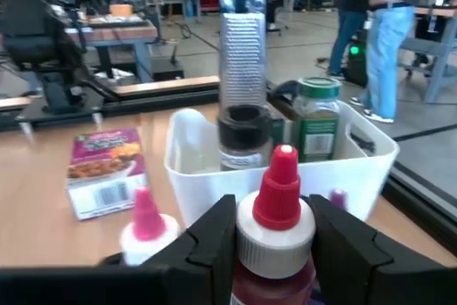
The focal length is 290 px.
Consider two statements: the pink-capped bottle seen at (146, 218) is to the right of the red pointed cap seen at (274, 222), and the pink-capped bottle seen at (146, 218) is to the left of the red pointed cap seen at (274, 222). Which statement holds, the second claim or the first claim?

The second claim

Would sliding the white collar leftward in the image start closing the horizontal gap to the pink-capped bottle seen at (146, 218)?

Yes

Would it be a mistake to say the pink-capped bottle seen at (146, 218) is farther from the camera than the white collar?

No

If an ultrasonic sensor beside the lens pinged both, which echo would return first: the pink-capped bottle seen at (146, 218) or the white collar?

The white collar

